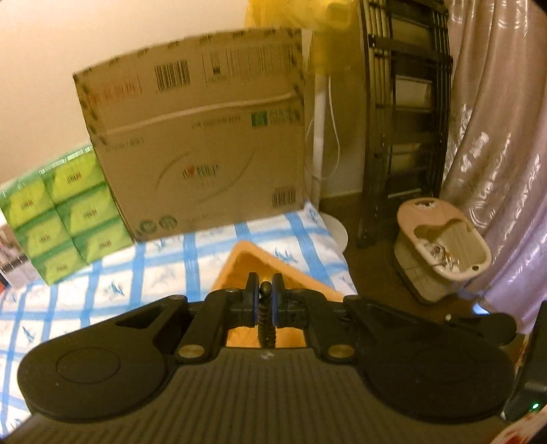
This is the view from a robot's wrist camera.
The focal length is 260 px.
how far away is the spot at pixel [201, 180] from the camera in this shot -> Roughly 47.1 centimeters from the viewpoint.
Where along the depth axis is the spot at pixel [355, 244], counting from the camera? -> Around 111.7 centimeters.
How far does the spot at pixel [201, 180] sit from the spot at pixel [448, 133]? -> roughly 110.0 centimeters
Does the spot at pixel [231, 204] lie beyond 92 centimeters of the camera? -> nope
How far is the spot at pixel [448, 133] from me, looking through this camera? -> Around 91.1 centimeters.
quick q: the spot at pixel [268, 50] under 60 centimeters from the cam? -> yep
